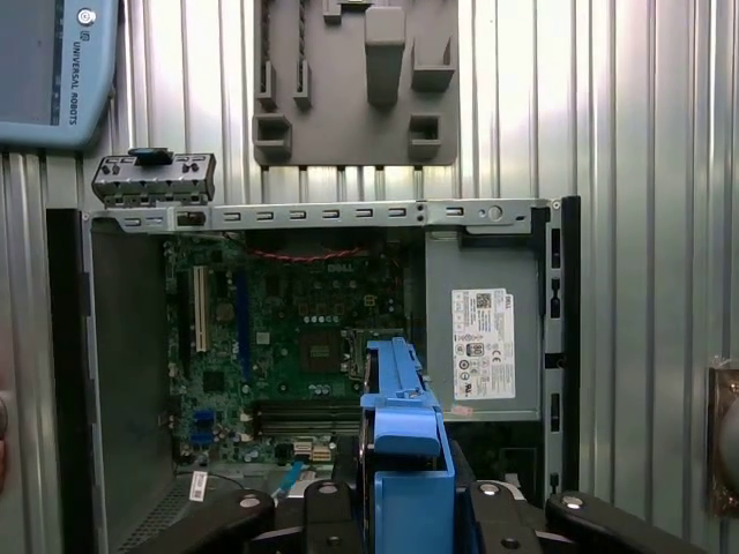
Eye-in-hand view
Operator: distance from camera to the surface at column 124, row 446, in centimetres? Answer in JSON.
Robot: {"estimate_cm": 36}
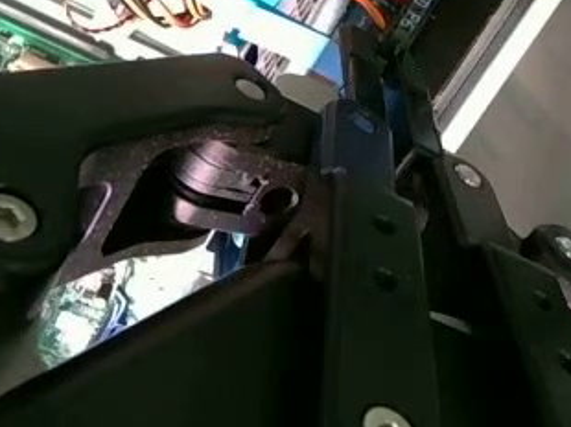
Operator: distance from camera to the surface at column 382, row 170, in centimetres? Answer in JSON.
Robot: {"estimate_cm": 11}
